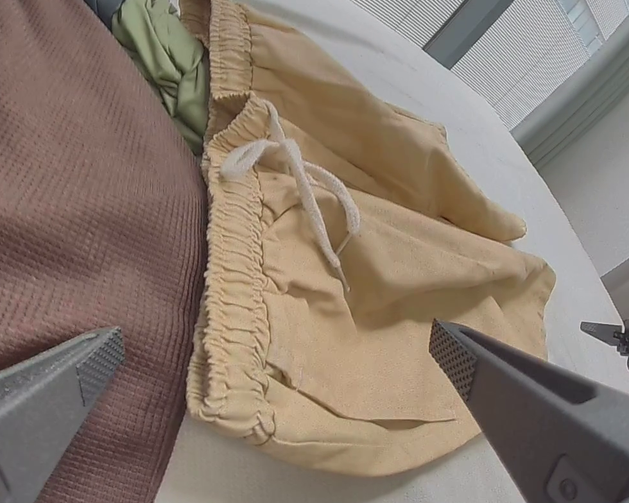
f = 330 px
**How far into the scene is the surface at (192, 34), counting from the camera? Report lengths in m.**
roughly 0.191 meters

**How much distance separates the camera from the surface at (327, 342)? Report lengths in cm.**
roughly 17.7 centimeters

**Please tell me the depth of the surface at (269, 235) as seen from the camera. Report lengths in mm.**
roughly 164 millimeters

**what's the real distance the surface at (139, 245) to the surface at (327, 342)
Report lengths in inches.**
roughly 4.2 inches

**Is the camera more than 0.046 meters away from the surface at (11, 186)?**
yes

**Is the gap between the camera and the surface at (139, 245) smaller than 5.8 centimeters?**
no

